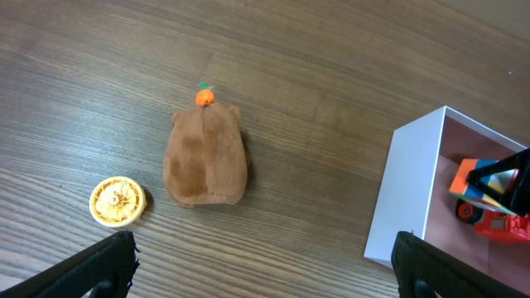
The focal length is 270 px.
Q1. Splitting the image with a vertical line between the small yellow disc seen at <118, 203> and the brown plush toy seen at <204, 161>, is the small yellow disc seen at <118, 203> in the left or right part?
A1. Left.

Q2. Poking the red toy car seen at <501, 227> so it moves away from the image's vertical centre line: right or left side?
A2. Left.

Q3. If the arm swaps the places of the red toy car seen at <501, 227> and the brown plush toy seen at <204, 161>, which way does the brown plush toy seen at <204, 161> travel in the image, left or right?
A3. Right.

